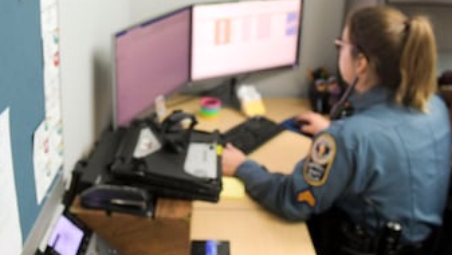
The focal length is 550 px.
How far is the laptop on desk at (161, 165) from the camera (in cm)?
151.9
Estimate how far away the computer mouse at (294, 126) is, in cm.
220.9
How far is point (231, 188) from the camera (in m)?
1.70
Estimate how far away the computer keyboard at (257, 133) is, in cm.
210.2
